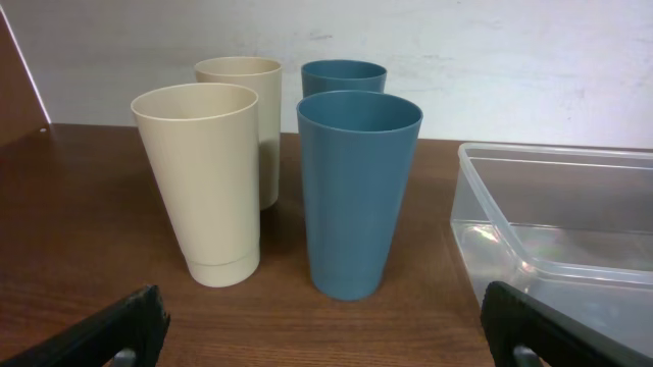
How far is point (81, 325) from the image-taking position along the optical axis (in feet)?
0.225

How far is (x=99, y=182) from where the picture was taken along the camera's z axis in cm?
45.9

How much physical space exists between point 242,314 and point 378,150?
185 millimetres

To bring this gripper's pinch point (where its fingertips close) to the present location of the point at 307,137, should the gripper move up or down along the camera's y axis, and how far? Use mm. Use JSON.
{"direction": "up", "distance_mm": 65}

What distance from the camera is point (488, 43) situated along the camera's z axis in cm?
53.4

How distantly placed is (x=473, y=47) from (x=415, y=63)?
0.312 ft

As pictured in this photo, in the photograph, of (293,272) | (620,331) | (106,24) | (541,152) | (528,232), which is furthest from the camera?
(106,24)

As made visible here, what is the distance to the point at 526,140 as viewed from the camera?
61.7cm

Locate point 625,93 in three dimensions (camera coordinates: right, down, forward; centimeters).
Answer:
(51.5, -15.7, 56.6)

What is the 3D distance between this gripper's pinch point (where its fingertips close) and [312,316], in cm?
20.3

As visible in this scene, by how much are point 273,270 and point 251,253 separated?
1.29 inches

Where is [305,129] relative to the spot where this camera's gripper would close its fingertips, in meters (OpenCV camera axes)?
(-0.014, -0.070, 0.125)

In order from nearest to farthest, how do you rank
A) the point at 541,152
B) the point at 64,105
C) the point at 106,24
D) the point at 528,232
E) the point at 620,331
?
the point at 620,331 < the point at 541,152 < the point at 528,232 < the point at 106,24 < the point at 64,105

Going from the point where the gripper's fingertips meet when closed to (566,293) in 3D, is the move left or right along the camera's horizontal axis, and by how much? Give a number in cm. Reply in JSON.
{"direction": "right", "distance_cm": 15.7}

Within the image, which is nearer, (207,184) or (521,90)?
(207,184)

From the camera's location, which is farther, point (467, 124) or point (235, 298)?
point (467, 124)

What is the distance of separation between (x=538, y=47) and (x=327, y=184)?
50.9cm

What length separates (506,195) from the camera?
0.375 m

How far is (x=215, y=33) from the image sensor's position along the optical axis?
54.6 centimetres

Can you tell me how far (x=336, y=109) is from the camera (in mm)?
276

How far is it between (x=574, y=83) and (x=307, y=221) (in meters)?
0.563

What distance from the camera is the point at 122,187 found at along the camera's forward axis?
17.71 inches

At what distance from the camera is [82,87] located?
60.4 cm

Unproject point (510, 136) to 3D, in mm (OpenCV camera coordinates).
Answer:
(341, -90, 614)

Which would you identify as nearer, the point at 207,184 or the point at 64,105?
the point at 207,184

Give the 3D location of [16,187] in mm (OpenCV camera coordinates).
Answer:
(-421, 4, 445)

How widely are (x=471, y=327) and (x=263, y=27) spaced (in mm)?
512
